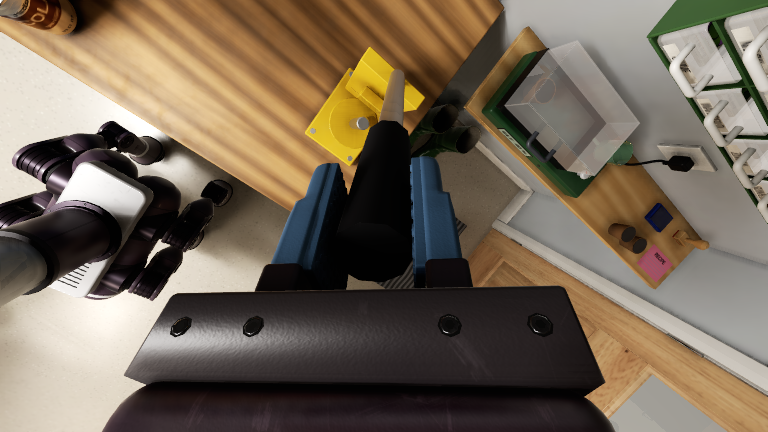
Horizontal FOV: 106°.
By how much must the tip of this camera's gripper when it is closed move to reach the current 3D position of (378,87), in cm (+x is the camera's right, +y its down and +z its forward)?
(-0.6, -16.7, 27.0)

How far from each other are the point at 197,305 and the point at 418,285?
0.058 m

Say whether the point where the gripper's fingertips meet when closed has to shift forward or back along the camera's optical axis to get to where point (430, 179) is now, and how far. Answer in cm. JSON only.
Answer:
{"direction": "back", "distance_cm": 2.7}

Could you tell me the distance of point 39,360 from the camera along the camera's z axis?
5.060 feet

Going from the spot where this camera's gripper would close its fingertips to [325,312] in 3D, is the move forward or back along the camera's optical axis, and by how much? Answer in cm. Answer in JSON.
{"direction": "back", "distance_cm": 6.5}

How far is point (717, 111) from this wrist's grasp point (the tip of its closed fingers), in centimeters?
44.3

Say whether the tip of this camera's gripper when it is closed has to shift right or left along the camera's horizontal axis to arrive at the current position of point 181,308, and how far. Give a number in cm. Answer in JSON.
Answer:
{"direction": "left", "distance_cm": 4.8}

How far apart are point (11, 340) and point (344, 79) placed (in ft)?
7.282

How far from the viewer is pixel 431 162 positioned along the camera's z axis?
4.36 inches

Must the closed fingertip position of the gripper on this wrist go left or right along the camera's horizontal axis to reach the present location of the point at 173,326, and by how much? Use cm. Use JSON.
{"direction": "left", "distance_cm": 4.7}

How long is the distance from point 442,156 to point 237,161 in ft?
4.020

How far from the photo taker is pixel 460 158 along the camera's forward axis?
1663 mm

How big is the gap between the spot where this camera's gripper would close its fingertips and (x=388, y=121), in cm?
6.1

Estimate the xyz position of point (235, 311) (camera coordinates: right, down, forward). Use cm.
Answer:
(-3.5, 2.2, 6.9)

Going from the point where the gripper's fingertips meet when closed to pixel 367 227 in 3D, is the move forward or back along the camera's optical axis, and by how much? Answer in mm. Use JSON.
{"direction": "back", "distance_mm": 39}

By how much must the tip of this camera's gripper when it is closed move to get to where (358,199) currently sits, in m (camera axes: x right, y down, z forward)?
(-0.008, 0.004, -0.026)

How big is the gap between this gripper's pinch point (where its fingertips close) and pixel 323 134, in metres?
0.533

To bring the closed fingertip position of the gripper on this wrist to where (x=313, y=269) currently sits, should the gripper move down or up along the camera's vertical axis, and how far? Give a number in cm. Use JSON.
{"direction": "down", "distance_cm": 2.5}

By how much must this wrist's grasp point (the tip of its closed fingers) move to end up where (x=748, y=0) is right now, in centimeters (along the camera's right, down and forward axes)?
(31.7, -17.7, 12.1)

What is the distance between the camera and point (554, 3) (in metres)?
0.542
